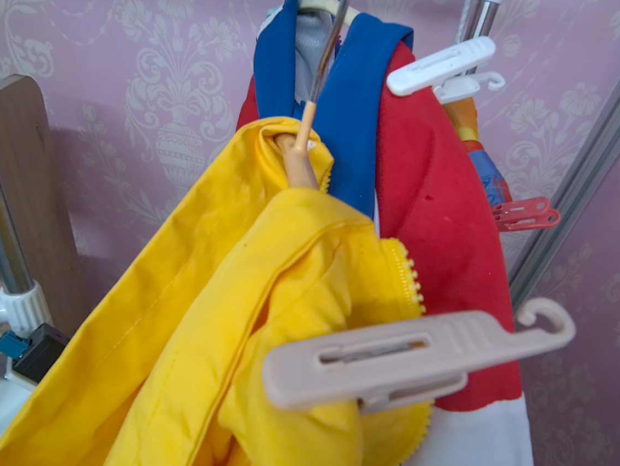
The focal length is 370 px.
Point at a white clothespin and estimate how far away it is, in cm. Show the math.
Position in the image: (437, 71)
Opposite edges: (437, 52), (451, 102)
Size in pixels = √((451 - 437)² + (102 - 52)²) = 52 px
Real size ≈ 2.8 cm
Depth = focal length · real size / size in pixels = 370 · 2.8 / 52 = 19.9 cm
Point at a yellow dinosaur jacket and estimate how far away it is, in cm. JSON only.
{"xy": [294, 256], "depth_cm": 9.6}
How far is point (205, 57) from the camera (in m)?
0.520
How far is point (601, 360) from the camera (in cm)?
46.8
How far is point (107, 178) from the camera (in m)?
0.640
